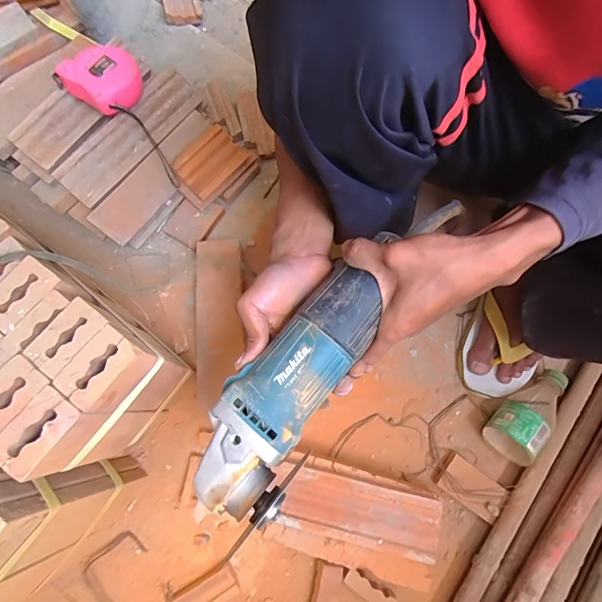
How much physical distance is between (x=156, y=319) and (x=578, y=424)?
22.20 inches

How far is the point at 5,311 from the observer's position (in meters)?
0.317

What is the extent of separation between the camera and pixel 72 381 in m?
0.302

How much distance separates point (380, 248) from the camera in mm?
282

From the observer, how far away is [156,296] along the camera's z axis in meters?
0.550

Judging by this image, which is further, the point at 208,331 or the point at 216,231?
the point at 216,231

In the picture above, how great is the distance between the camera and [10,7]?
0.545 meters

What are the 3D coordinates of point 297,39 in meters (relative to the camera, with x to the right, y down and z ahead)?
(-0.002, -0.125, 0.184)

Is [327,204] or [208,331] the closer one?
[327,204]

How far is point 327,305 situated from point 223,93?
1.682 feet

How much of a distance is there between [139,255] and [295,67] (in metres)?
0.442

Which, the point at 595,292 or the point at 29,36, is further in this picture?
the point at 29,36

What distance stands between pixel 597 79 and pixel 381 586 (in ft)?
1.714

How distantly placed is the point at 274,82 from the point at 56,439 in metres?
0.291

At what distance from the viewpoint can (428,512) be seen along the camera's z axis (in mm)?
422

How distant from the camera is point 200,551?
472 millimetres

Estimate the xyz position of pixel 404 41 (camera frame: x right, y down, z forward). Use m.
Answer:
(0.047, -0.117, 0.173)

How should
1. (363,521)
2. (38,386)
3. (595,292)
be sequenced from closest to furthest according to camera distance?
(38,386) → (595,292) → (363,521)

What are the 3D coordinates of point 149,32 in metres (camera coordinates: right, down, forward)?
(-0.265, -0.471, 0.675)

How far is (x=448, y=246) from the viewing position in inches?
10.52

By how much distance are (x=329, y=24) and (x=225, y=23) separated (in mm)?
651

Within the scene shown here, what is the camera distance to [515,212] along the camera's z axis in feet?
0.930

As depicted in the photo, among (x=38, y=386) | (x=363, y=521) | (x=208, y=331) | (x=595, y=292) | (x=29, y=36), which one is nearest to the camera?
(x=38, y=386)
